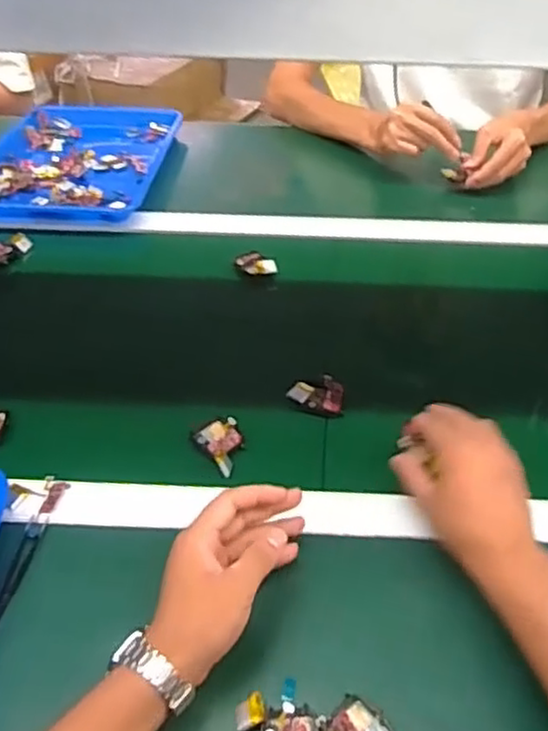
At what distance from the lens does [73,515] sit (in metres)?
0.578

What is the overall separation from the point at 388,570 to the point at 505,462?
12.1 centimetres

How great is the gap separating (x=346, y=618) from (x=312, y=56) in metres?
0.377

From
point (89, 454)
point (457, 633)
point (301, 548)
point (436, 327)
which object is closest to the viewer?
point (457, 633)

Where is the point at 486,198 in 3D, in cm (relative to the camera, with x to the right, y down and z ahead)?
(29.9, -23.6, 93.0)

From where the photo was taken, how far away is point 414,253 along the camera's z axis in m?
0.845

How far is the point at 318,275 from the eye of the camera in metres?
0.864

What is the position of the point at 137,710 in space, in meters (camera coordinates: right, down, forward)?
(-0.079, 0.203, 0.417)

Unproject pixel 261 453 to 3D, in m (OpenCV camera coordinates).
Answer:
(-0.010, 0.079, 0.617)

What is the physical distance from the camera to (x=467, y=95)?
1096mm

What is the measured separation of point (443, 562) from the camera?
509mm

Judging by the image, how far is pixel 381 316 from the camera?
4.193 feet

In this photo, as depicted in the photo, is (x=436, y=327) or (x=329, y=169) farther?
(x=436, y=327)

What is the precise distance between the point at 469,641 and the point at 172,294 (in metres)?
1.205

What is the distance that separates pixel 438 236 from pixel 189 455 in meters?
0.428

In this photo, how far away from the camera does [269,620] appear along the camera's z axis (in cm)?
50.2

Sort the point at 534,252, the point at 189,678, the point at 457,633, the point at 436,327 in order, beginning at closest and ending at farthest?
1. the point at 189,678
2. the point at 457,633
3. the point at 534,252
4. the point at 436,327

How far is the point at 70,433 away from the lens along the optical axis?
0.632 metres

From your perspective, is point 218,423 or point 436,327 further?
point 436,327

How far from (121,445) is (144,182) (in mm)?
438

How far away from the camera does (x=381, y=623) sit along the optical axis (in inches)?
19.43

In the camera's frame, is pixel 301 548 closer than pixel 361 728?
No

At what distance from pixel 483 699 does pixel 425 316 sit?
0.896 meters
